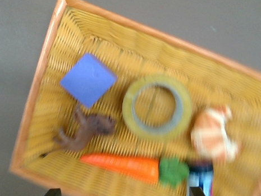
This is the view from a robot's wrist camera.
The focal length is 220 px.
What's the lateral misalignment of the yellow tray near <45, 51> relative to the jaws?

left by 0.124 meters

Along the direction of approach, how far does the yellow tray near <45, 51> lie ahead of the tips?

0.162 meters

